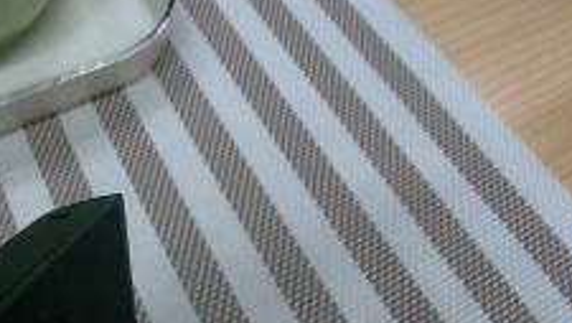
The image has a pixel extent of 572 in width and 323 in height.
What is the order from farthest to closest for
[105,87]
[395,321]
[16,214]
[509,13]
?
[509,13]
[105,87]
[16,214]
[395,321]

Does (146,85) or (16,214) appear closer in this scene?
(16,214)

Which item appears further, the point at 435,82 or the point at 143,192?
the point at 435,82

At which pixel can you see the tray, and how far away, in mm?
(95, 39), 204 mm

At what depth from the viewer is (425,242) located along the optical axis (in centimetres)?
15.8

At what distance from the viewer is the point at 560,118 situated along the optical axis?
184mm

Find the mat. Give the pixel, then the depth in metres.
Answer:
(349, 281), 0.152 metres

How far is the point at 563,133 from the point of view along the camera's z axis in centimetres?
18.1

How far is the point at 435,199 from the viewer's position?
16.6 cm

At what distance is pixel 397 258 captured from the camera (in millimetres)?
156

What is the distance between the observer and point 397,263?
155 millimetres

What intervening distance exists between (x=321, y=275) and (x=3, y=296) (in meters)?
0.100

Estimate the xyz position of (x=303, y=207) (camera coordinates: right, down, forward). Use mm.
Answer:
(6, 14, 166)

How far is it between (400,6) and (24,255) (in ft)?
0.587

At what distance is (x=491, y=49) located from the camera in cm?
20.3

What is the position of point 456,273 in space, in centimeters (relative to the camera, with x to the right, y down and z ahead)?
(4.9, 3.2, 15.2)

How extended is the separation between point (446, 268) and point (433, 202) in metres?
0.022

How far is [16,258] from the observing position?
7.3 cm

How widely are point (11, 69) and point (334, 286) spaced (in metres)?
0.132
